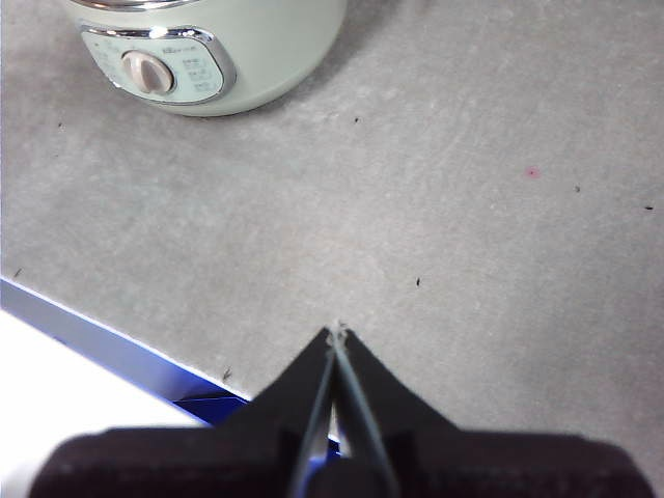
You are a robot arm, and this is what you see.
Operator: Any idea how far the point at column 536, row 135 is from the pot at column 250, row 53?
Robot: ~24.3 cm
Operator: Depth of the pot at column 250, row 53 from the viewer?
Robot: ~36.3 cm
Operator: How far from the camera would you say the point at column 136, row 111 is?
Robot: ~46.0 cm
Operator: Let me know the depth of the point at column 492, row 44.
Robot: ~43.6 cm
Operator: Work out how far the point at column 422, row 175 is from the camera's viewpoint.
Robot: ~39.4 cm
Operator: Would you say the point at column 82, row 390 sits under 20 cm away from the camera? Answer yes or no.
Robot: no
